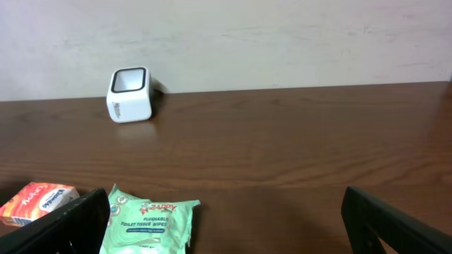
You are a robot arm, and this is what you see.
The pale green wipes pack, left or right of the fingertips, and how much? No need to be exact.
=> From here, 8 cm to the left.
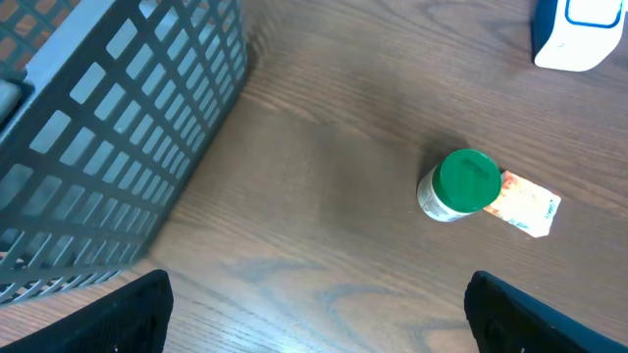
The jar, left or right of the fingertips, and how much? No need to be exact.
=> From here, 15 cm to the right.
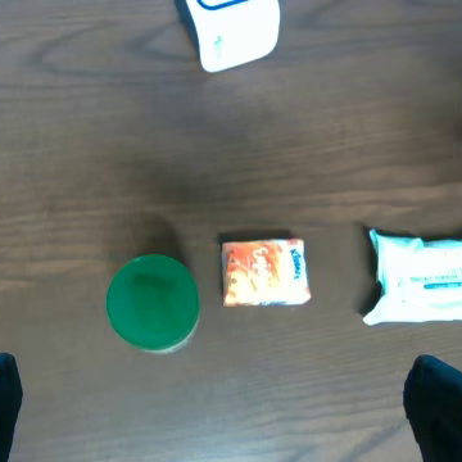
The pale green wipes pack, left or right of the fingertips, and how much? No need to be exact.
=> From here, 20 cm to the right.
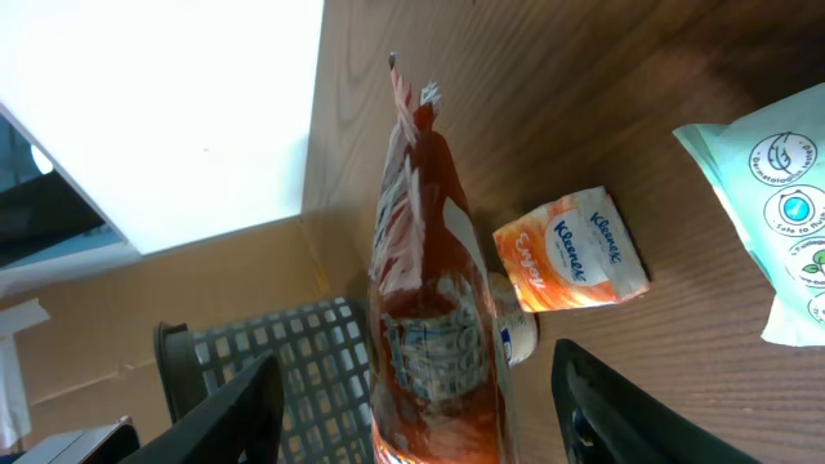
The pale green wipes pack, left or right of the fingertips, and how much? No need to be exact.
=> From here, 10 cm to the right.
